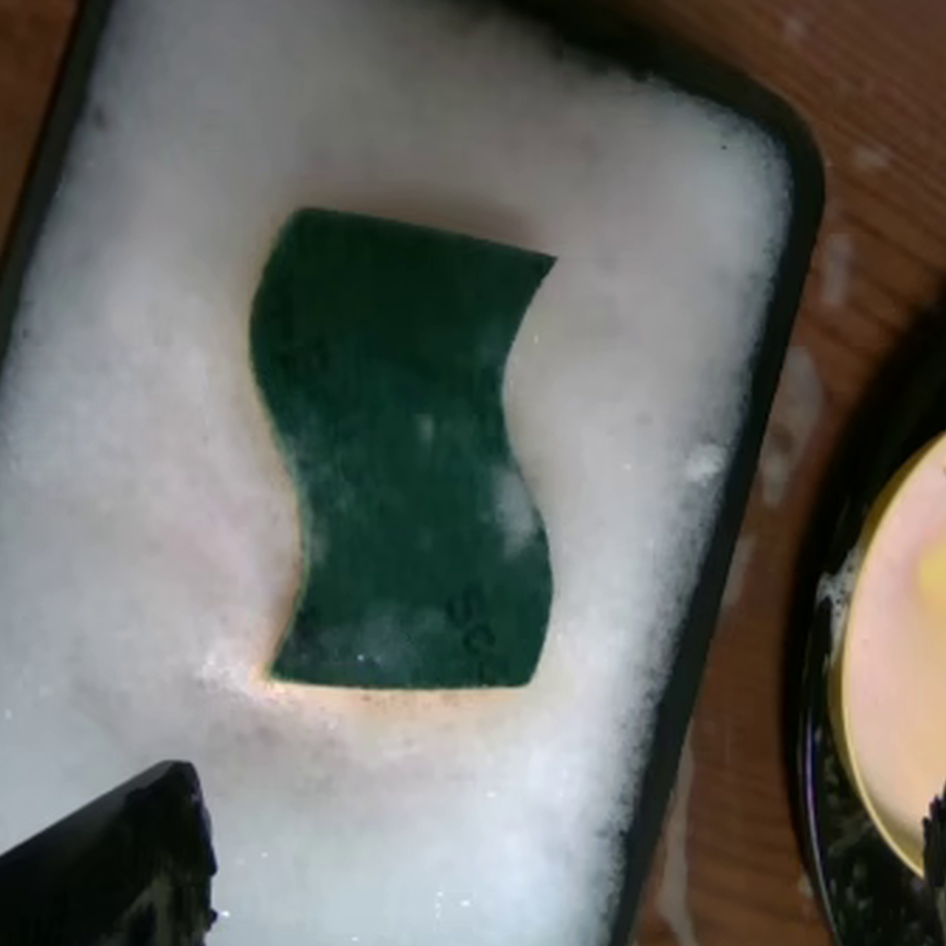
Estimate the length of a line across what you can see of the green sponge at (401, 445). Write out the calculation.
True size ~ 11.3 cm
Edges: (401, 223), (401, 688)
Size in pixels = 688 - 223 = 465 px
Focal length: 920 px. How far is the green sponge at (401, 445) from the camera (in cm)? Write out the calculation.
Depth = focal length * true size / size in pixels = 920 * 11.3 / 465 = 22.4 cm
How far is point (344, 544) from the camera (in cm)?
22.1
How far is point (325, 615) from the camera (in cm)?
21.9
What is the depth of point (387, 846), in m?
0.23
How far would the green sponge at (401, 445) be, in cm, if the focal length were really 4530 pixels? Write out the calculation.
Depth = focal length * true size / size in pixels = 4530 * 11.3 / 465 = 110.1 cm
